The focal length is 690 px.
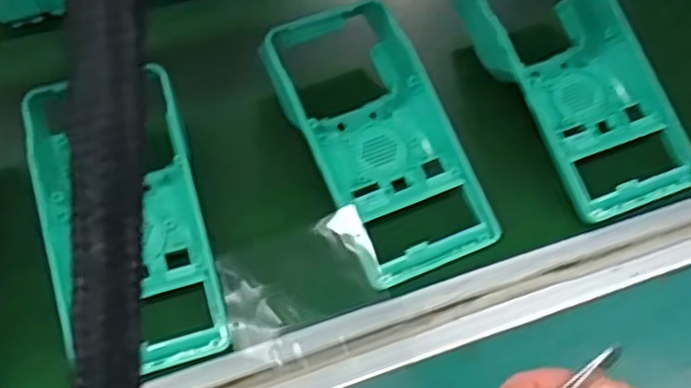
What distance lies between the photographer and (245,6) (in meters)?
0.54

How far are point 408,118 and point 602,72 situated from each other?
0.436 feet

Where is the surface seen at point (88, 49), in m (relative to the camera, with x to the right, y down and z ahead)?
(-0.190, -0.107, 0.515)

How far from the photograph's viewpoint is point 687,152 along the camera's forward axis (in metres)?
0.41

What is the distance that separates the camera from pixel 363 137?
1.358 ft

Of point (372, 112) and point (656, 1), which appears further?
point (656, 1)

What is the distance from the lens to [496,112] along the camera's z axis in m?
0.46

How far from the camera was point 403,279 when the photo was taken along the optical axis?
1.221 feet

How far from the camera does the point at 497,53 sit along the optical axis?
0.43 m

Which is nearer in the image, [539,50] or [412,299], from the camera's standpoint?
[412,299]

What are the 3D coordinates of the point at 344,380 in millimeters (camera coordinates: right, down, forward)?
(0, 95, 346)

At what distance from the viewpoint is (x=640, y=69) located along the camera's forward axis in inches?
16.60

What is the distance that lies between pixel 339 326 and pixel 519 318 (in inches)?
3.80

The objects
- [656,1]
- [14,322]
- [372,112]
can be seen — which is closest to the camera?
[14,322]

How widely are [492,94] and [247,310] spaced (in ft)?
0.72

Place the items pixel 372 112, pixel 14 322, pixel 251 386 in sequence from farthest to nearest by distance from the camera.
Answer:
1. pixel 372 112
2. pixel 14 322
3. pixel 251 386

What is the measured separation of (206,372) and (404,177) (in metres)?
0.16

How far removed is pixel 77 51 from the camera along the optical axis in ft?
1.70

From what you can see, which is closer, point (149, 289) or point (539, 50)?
point (149, 289)

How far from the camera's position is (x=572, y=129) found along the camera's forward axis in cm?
42.4

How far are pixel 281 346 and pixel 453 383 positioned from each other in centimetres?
9.1

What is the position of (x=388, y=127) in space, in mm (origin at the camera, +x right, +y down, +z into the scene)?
(26, -41, 419)

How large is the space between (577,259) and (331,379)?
0.504 feet
